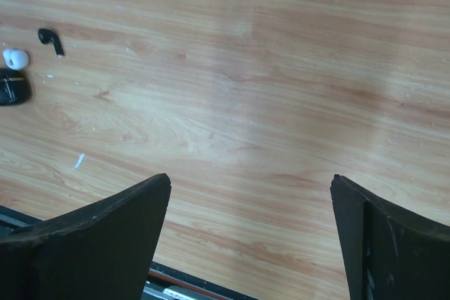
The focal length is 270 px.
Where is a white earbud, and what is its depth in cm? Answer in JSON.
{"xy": [15, 56], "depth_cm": 30.5}
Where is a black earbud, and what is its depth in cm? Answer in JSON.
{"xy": [47, 36], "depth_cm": 29.2}
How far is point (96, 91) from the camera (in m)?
0.30
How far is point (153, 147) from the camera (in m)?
0.30
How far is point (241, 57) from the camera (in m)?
0.25
